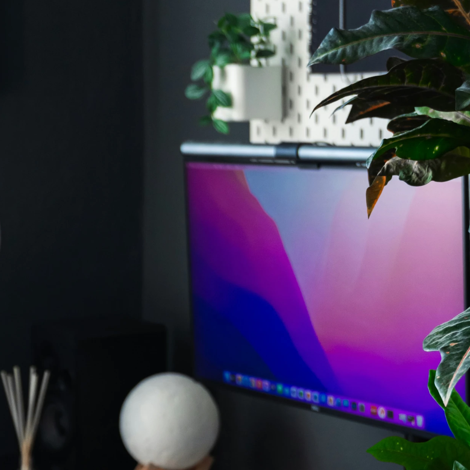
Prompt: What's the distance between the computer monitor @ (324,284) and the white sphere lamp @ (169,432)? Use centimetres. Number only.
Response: 43.6

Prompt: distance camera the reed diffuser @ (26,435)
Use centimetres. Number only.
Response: 276.2

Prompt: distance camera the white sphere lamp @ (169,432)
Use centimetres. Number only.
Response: 268.0

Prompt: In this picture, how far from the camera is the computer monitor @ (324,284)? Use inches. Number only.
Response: 94.3

